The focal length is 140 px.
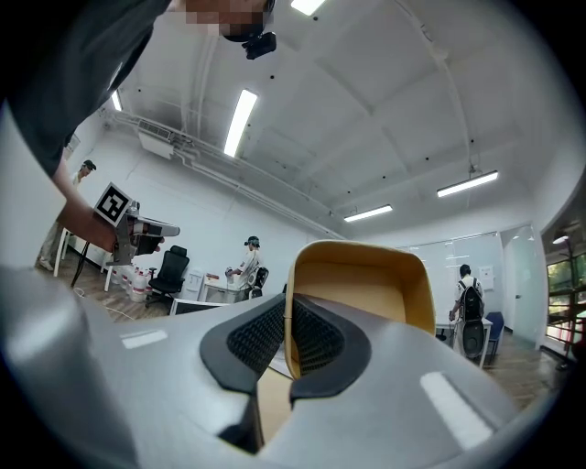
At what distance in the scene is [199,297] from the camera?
244.7 centimetres

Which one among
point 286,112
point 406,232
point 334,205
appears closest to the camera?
point 286,112

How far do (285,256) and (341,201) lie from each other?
2.517 m

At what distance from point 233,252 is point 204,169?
1986 mm

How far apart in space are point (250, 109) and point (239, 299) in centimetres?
283.9

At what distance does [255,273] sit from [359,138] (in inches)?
127.82

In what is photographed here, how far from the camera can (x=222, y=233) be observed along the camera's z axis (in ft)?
10.210

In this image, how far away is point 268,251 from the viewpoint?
368.2 cm

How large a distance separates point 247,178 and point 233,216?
110.1 cm

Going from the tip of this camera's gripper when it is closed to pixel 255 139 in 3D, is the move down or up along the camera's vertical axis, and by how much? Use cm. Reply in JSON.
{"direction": "up", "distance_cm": 195.3}

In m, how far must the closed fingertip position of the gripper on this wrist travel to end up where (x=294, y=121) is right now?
3.146

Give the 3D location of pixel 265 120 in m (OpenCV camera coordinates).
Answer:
(-0.557, -2.255, 2.369)

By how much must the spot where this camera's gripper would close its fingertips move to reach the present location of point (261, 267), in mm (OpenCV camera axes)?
(-515, 566, 2157)

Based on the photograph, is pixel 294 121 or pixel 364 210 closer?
pixel 294 121

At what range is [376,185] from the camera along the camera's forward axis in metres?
3.323

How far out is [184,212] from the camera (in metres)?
2.701

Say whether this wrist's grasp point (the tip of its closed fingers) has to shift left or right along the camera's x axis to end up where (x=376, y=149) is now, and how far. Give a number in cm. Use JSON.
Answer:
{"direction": "right", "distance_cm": 181.7}

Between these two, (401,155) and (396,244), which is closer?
(401,155)

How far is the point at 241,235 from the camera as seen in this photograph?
3.363m

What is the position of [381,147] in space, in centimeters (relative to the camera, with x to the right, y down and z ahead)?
(187.1, -175.4, 235.0)

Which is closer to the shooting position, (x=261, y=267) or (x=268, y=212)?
(x=261, y=267)

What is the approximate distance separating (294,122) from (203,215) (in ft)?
9.387

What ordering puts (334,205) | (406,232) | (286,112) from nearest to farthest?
(286,112)
(406,232)
(334,205)

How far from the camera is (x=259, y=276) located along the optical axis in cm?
221.7

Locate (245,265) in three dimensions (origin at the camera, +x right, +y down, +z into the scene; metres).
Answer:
(-0.752, 0.564, 2.142)

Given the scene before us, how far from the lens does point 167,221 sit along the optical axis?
245.1 cm

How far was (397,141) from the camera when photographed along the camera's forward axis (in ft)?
6.870
